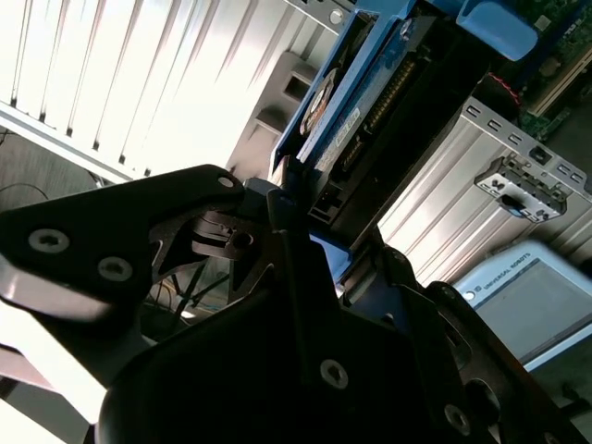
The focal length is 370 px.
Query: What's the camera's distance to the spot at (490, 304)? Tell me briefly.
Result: Approximately 559 millimetres.
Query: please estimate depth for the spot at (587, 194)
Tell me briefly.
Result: 321 millimetres or so.
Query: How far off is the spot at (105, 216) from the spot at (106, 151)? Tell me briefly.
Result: Looks like 513 millimetres.
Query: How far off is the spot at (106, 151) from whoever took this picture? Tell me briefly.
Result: Around 525 millimetres.
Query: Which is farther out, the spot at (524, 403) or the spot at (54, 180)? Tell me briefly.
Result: Looks like the spot at (54, 180).
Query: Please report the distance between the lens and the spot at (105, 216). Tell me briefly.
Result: Looks like 78 millimetres.
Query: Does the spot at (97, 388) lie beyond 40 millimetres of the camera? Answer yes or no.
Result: yes
